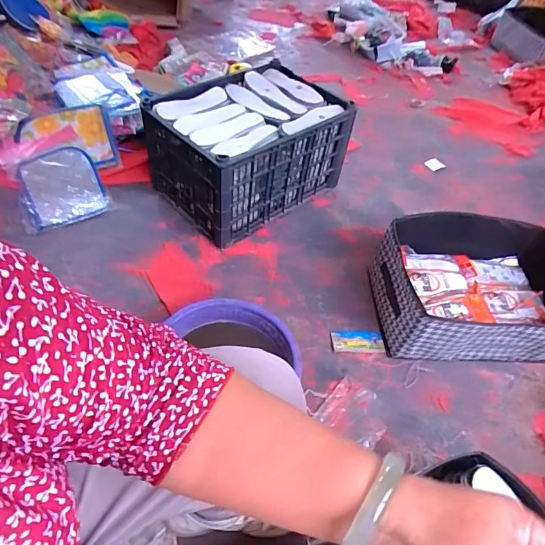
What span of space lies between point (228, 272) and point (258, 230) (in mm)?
203

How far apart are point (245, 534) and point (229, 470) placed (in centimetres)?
50.1

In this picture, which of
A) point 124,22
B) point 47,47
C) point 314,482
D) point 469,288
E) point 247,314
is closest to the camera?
point 314,482

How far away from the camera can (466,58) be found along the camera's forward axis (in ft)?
6.870

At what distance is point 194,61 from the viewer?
186.2 cm

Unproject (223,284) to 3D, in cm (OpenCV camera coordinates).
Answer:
(-12.3, 3.0, 105.5)

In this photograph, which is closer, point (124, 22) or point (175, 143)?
point (175, 143)

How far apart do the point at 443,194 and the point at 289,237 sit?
565 millimetres

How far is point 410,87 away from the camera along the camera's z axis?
1876 mm

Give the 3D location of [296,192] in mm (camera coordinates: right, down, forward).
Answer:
(70, -238, 1244)

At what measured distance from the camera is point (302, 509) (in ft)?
0.901

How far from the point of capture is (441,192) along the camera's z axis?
4.547 ft

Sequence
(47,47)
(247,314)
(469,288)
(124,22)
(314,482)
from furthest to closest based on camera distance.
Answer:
(124,22)
(47,47)
(469,288)
(247,314)
(314,482)

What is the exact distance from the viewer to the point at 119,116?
54.77 inches

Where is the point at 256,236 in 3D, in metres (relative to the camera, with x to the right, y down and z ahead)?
(-0.047, -0.102, 1.189)

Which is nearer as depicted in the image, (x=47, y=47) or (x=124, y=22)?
(x=47, y=47)

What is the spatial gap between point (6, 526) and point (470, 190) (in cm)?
152.6

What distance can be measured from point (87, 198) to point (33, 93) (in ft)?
1.835

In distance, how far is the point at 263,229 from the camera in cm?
122.3

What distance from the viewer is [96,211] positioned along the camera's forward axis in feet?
4.033

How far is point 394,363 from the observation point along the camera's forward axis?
0.948 m

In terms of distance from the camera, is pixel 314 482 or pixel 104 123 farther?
pixel 104 123

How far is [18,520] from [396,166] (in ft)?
4.756
